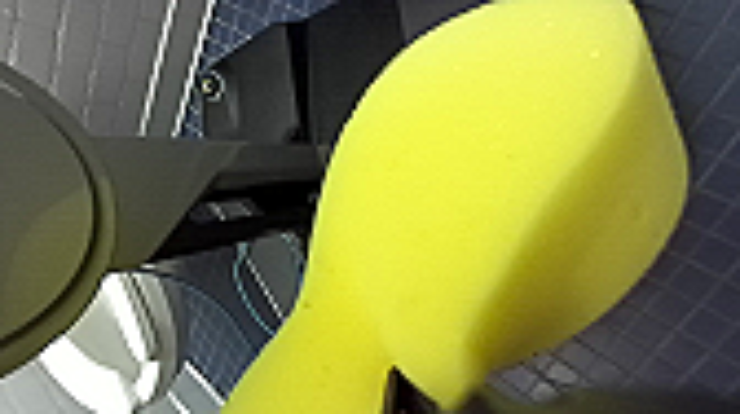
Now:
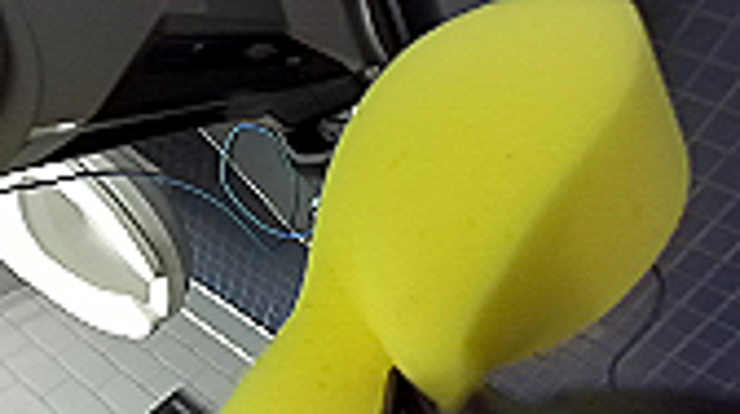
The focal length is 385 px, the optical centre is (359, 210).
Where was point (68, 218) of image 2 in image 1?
hidden
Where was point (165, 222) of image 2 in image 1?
[172, 305]
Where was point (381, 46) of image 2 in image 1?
hidden
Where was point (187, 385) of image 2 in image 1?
out of view
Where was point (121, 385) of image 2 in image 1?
out of view
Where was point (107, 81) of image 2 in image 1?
[159, 235]
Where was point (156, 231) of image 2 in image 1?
[161, 313]
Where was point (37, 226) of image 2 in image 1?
hidden
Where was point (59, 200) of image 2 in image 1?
hidden
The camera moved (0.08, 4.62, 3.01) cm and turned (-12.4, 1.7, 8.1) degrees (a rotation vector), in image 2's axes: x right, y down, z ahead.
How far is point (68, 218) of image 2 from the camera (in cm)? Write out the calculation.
In image 1: hidden, so can't triangulate
Depth ≈ 82.1 cm
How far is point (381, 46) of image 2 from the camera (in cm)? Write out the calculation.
In image 1: hidden, so can't triangulate
Depth ≈ 36.9 cm
